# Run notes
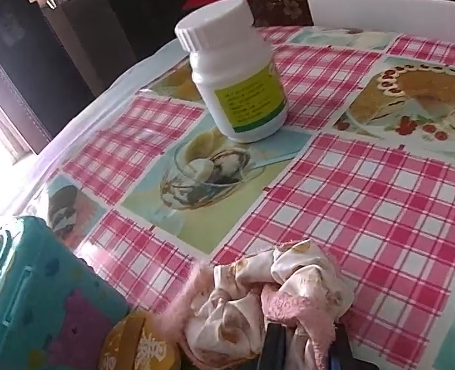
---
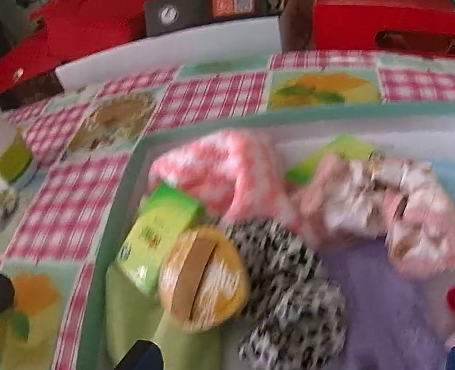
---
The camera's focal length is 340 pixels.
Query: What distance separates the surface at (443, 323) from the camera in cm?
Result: about 15 centimeters
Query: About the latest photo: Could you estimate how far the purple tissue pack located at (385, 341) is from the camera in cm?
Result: about 14 centimeters
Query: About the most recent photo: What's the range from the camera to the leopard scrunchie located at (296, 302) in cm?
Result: about 14 centimeters
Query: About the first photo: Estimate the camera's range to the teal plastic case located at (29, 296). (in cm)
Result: about 13 centimeters
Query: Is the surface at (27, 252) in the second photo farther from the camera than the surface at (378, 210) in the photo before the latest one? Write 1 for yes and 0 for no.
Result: 1
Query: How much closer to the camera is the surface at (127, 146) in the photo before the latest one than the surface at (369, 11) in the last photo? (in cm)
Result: 9 centimeters
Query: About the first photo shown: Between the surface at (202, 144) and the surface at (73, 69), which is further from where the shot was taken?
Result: the surface at (73, 69)
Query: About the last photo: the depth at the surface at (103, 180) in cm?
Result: about 32 centimeters
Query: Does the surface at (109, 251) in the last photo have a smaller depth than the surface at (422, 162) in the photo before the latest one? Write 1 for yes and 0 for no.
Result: 0
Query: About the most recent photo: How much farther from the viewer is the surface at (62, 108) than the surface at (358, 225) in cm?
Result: about 30 centimeters
